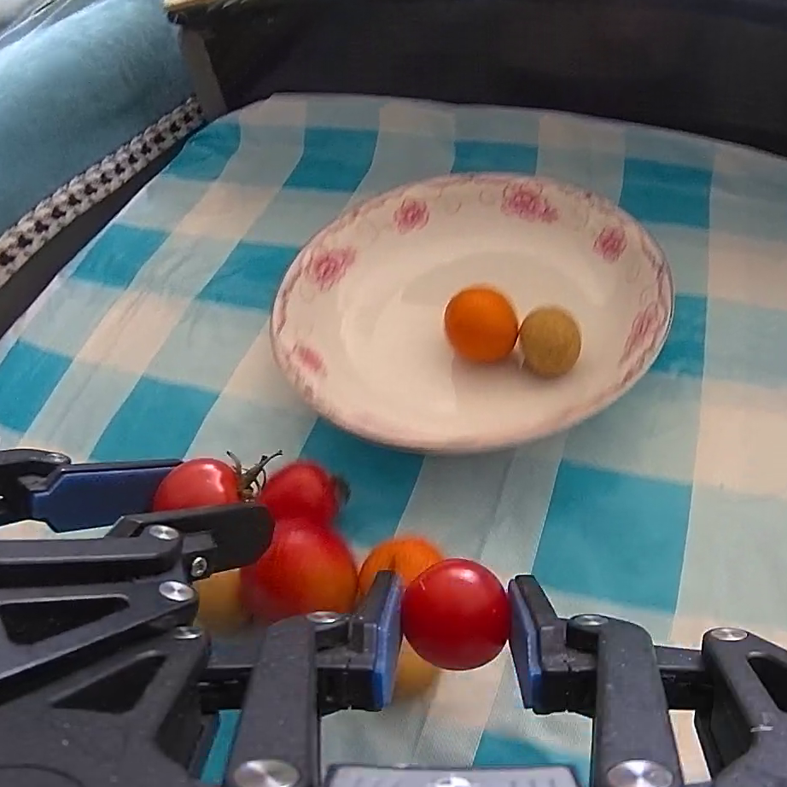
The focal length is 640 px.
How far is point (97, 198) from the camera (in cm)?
37.9
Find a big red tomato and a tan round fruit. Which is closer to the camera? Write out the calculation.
Big red tomato: at (457, 620), depth ~ 13.0 cm
Tan round fruit: at (552, 339), depth ~ 26.0 cm
Comparison: 13.0 < 26.0
Answer: big red tomato
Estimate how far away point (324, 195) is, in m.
0.388
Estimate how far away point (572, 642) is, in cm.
10.2
